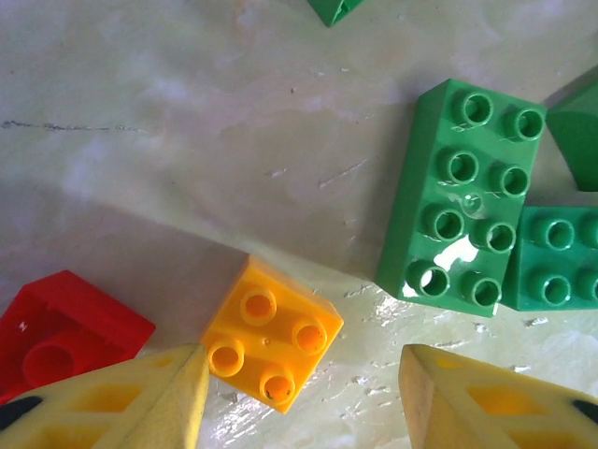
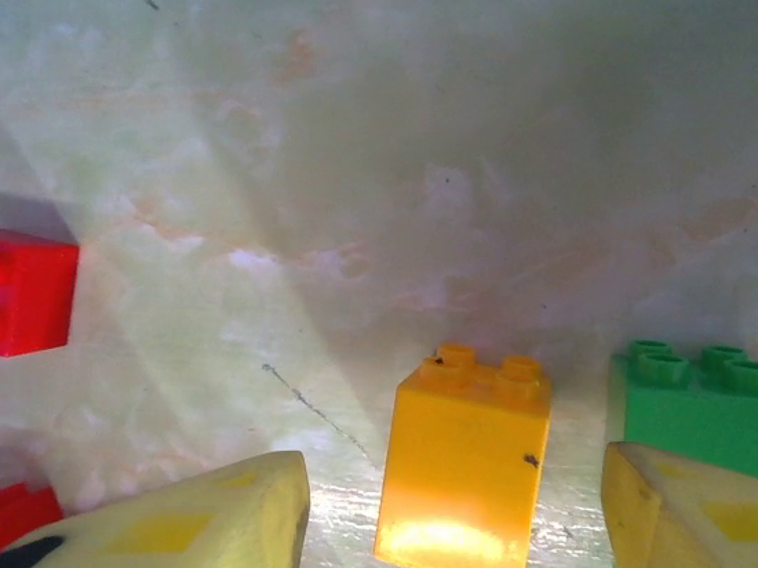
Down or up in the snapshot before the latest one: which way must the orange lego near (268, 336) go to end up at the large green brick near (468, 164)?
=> up
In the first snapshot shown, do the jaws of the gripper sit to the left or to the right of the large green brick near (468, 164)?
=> left
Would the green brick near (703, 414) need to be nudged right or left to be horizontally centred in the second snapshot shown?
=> left
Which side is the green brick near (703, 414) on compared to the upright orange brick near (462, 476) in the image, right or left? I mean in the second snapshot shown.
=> right
